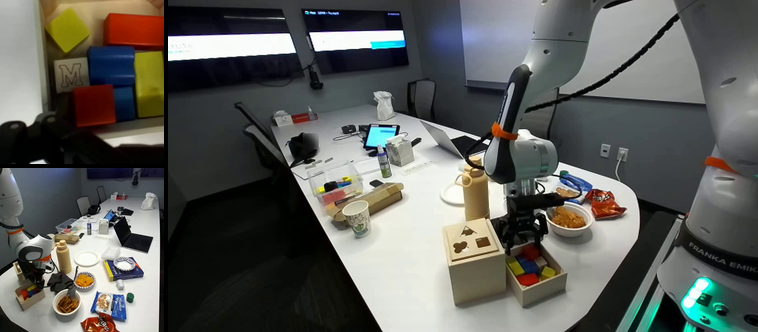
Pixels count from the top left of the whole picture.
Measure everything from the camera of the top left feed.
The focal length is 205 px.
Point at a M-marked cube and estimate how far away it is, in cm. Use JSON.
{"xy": [72, 74], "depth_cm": 18.7}
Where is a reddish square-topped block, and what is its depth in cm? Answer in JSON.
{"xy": [94, 105], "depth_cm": 17.0}
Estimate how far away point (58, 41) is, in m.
0.189
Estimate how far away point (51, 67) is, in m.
0.201
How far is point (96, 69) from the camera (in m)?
0.184
